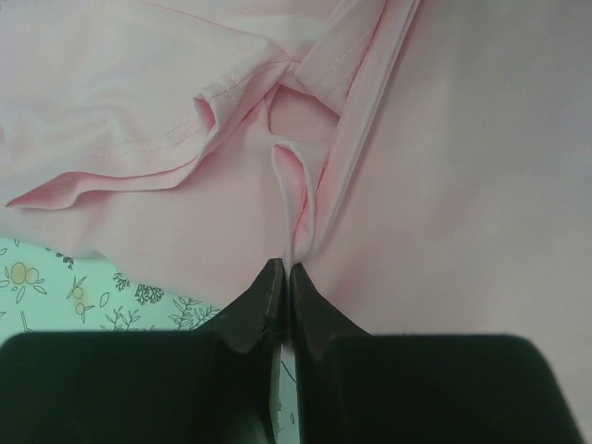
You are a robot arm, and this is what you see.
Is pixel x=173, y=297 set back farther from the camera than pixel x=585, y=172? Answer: Yes
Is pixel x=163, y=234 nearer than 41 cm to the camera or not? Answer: Yes
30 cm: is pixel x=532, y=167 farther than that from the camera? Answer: No
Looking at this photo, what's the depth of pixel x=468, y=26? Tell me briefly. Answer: The distance from the camera to pixel x=468, y=26 is 16.1 cm.
